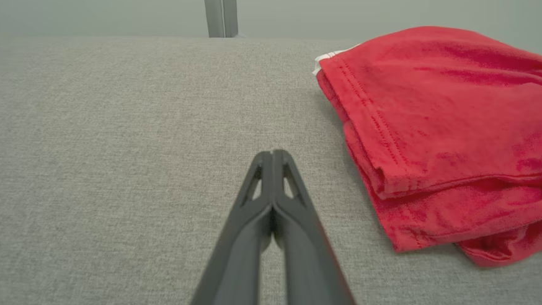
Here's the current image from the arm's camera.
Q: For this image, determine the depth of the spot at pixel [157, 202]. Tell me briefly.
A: The spot at pixel [157, 202] appears at a camera distance of 0.195 m.
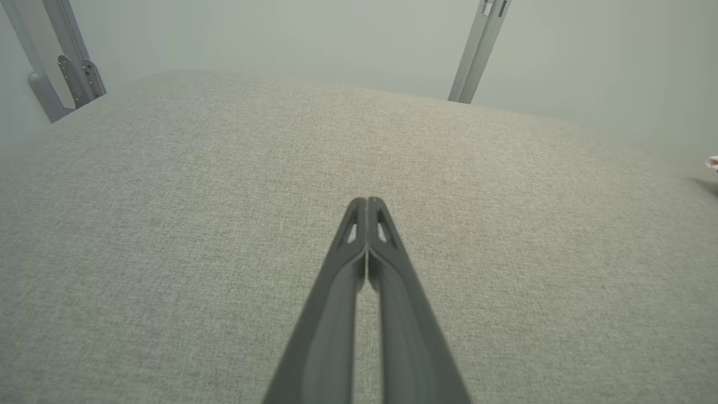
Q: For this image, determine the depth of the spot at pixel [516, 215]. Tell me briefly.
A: The spot at pixel [516, 215] appears at a camera distance of 0.242 m.
